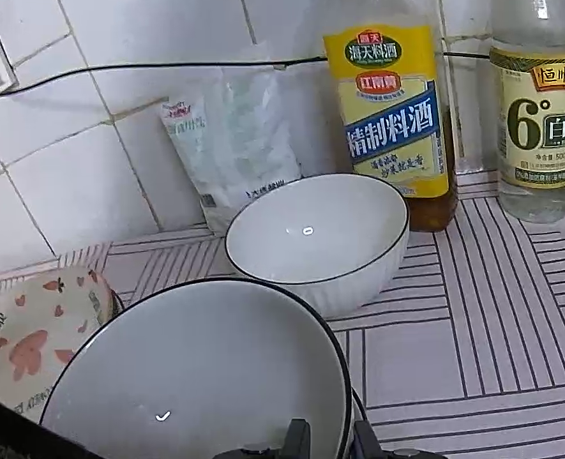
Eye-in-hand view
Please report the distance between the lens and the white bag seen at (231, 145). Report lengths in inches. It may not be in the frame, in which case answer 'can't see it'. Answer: 14.9 inches
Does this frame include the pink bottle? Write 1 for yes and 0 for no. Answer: 0
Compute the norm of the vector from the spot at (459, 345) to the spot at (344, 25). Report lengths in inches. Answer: 8.7 inches
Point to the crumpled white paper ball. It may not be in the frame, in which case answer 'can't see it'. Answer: can't see it
